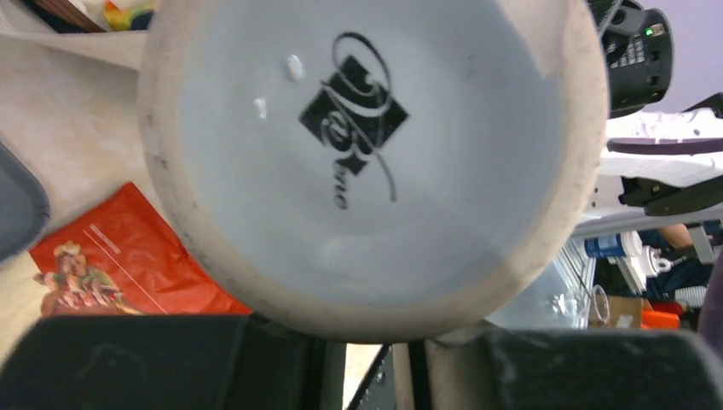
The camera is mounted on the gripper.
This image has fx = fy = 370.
Query: please estimate depth for the surface at (215, 259)
Result: ~0.072 m
Query: How far are the surface at (298, 366) and the surface at (123, 85) from each other?
Result: ~0.435 m
Query: Say which is more distant from the camera: the surface at (175, 201) or the surface at (123, 85).
Result: the surface at (123, 85)
